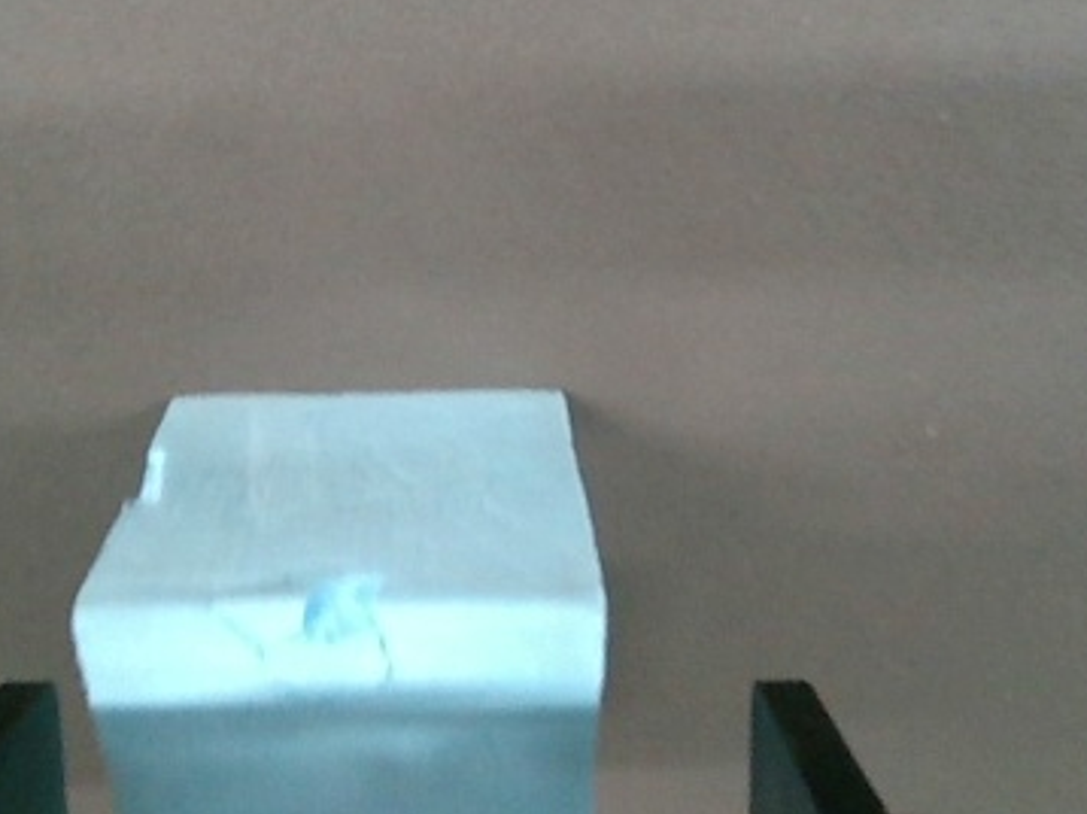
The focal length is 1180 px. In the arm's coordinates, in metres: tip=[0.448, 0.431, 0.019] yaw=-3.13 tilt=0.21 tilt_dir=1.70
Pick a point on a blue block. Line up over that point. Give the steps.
Blue block: at (350, 684)
Spot straight below the gripper: (383, 735)
Offset right in the image ≈ -0.003 m
Offset up in the image ≈ 0.025 m
Image right, in the arm's axes = (cos(yaw), sin(yaw)) = (cos(-3.13), sin(-3.13)) = (-1.000, -0.012)
Image up, in the arm's axes = (-sin(yaw), cos(yaw)) = (0.012, -1.000)
Move = offset right * image right + offset up * image up = -0.003 * (-1.000, -0.012) + 0.025 * (0.012, -1.000) = (0.003, -0.025) m
Target = tip + move = (0.448, 0.431) + (0.003, -0.025) = (0.451, 0.406) m
Length of the move = sqrt(0.003^2 + (-0.025)^2) = 0.025 m
Lined up to begin with (within 0.02 m)? 0.025 >= 0.02, so no
